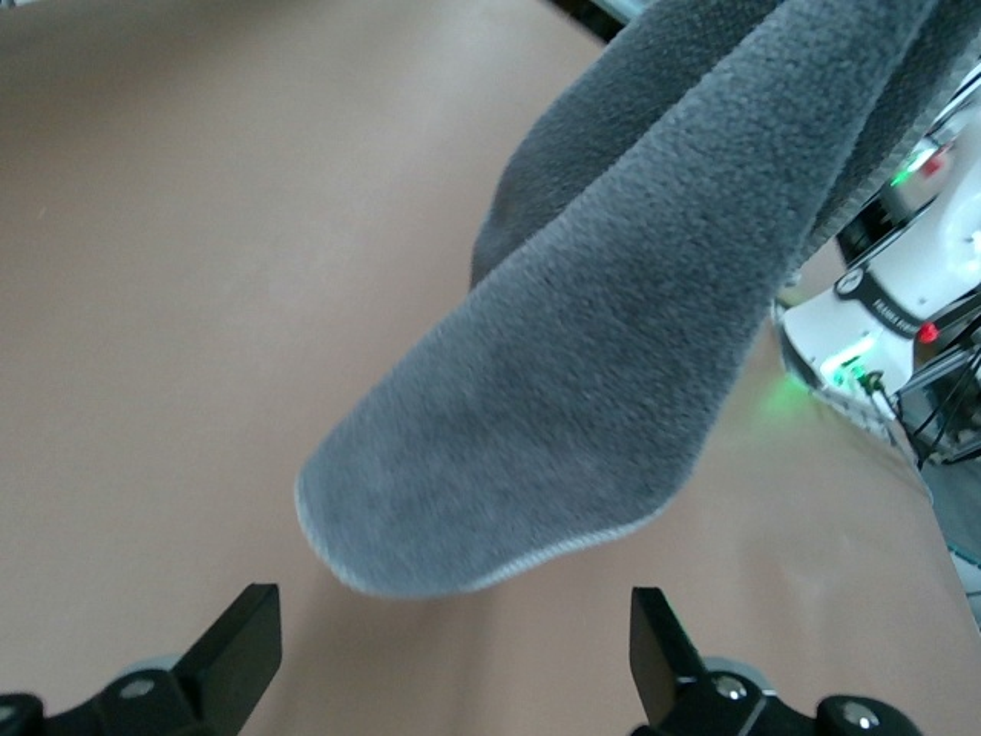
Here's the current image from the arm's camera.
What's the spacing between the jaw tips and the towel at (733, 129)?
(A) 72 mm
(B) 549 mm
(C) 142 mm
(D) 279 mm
C
